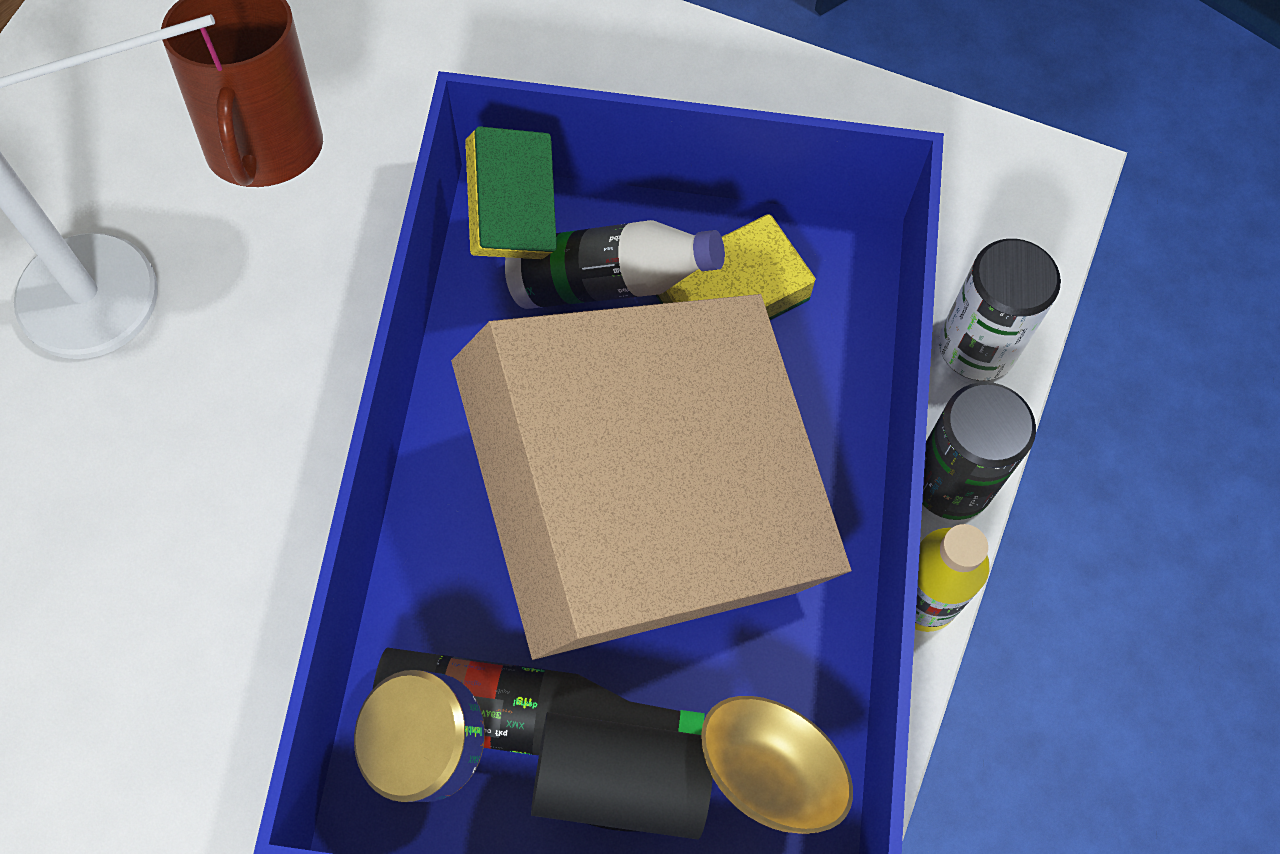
[request] How far is the bowl at (776, 765) from where the picture was taken? Answer in a sentence.
[reply] Its depth is about 91.3cm.
[request] From this vantage point, how far off is the box at (644, 467)? Tell me briefly.
[reply] 92.2cm from the camera.
[request] distance from camera to the mug at (247, 92)? Tell me briefly.
[reply] Somewhere near 91.7cm.
